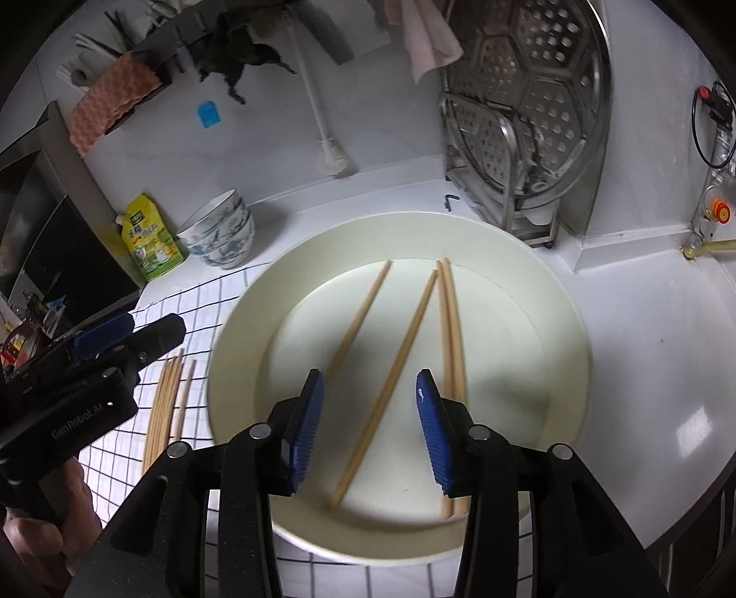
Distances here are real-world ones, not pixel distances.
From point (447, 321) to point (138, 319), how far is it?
1.739ft

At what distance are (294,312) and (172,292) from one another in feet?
1.088

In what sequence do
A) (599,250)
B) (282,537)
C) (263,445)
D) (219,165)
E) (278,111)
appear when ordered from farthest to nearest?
(219,165), (278,111), (599,250), (282,537), (263,445)

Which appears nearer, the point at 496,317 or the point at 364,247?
the point at 496,317

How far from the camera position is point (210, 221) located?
0.337 metres

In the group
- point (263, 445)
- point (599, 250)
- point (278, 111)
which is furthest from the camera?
point (278, 111)

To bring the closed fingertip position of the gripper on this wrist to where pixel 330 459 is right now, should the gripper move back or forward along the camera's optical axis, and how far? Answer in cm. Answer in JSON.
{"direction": "forward", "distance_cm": 6.9}

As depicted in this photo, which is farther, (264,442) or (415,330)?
(415,330)

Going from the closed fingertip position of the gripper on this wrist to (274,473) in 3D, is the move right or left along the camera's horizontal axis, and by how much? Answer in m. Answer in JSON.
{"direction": "left", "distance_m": 0.026}

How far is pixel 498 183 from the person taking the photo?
0.289m

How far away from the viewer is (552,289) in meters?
0.189

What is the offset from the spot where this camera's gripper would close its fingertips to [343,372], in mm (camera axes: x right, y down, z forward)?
(-24, 15, 114)

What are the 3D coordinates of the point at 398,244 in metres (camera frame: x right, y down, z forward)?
(0.031, -0.073, 0.295)

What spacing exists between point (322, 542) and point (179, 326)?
0.146 m

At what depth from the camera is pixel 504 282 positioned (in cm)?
24.9

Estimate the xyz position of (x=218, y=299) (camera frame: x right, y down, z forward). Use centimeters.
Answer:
(-22.0, -2.1, 37.1)

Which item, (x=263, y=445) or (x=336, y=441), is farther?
(x=336, y=441)

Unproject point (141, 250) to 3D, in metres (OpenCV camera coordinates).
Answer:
(-0.490, -0.135, 0.451)

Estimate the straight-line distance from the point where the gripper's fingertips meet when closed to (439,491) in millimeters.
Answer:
106

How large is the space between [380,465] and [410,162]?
0.450 meters

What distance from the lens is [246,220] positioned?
15.27 inches

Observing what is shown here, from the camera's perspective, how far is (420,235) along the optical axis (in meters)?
0.281

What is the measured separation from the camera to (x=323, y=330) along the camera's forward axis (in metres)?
0.276

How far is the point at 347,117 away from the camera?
36.6 cm

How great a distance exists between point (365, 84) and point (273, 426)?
0.453 meters

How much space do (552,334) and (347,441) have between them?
0.610ft

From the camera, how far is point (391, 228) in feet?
0.930
